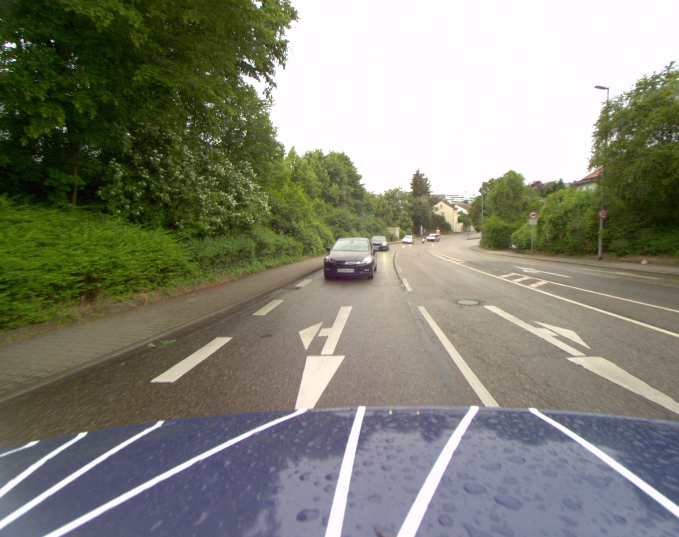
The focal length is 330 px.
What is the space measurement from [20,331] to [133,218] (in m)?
4.54

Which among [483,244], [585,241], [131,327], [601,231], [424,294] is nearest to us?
[131,327]

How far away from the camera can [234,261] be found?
11699 millimetres

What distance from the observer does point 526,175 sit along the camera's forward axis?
140ft

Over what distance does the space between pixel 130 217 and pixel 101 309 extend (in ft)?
11.8

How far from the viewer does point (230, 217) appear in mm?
11449

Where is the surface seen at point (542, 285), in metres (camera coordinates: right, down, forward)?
(6.34, 0.52, 10.01)

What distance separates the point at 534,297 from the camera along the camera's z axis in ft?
27.1

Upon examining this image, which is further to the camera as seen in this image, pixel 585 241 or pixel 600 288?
pixel 585 241

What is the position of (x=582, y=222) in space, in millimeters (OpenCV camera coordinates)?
(15556, -2903, 20023)

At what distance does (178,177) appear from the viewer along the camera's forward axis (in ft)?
32.4

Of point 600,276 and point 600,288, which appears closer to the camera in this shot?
point 600,288

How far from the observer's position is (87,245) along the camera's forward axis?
667 cm

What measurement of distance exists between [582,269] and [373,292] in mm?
11560

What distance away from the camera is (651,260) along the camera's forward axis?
15744mm

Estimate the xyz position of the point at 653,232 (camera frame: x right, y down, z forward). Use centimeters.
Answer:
(1633, -184, 1605)

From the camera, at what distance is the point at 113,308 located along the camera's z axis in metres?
6.74

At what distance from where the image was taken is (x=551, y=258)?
2207 centimetres

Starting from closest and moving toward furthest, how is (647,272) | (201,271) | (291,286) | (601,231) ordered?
(201,271), (291,286), (647,272), (601,231)

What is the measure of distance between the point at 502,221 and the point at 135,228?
135ft

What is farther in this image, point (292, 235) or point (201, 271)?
point (292, 235)

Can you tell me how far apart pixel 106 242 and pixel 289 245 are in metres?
10.0

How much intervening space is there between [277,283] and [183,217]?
329cm
